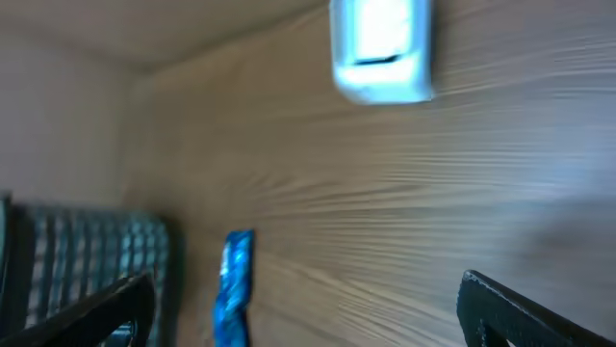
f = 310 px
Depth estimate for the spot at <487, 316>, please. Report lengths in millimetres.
79
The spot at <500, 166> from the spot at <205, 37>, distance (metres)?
0.572
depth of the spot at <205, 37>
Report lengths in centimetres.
62.3
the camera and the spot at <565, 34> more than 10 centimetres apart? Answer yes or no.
Yes
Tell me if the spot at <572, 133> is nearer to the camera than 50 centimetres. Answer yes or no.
Yes
